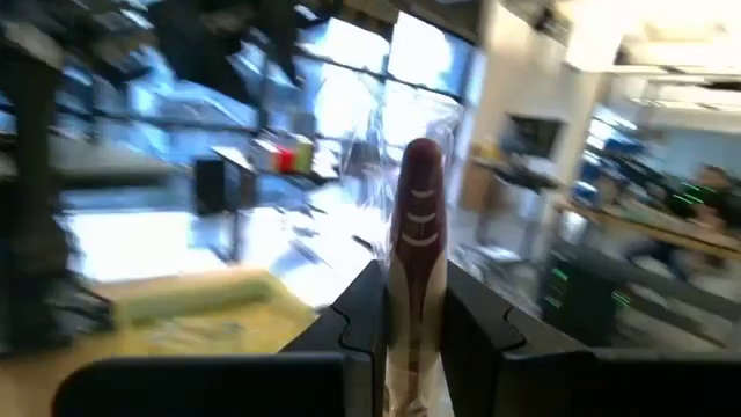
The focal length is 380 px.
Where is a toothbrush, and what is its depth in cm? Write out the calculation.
Pixel: (418, 265)
Edges: (389, 277), (446, 277)
Apparent size = 446 - 389 = 57 px
Real size ≈ 1.2 cm
Distance = focal length · real size / apparent size = 380 · 1.2 / 57 = 8.0 cm
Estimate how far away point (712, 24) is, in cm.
345.3
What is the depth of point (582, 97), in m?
4.315
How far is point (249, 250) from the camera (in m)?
3.002
